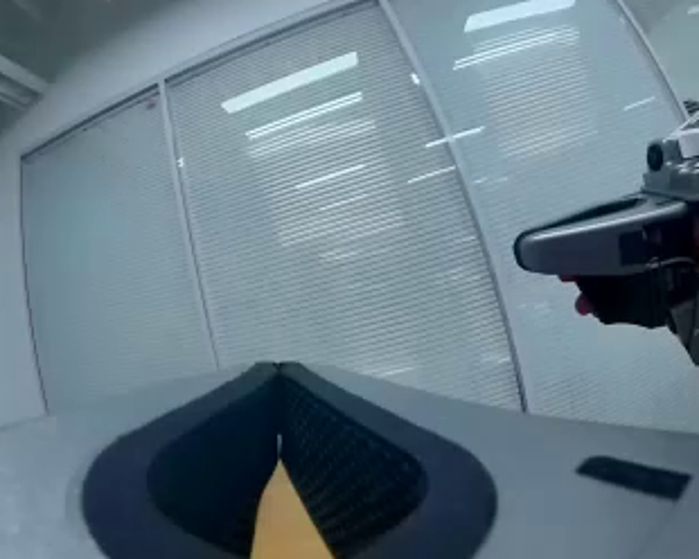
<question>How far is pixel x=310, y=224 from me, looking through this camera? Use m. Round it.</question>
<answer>1.25 meters</answer>
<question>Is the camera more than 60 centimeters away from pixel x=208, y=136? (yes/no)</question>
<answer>yes</answer>
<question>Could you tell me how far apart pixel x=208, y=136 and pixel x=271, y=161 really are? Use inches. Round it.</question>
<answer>12 inches</answer>
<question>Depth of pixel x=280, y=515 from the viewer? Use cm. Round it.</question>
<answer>80 centimeters</answer>
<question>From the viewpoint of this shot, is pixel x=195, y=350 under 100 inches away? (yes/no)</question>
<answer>yes</answer>
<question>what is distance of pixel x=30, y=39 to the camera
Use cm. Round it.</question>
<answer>125 centimeters</answer>
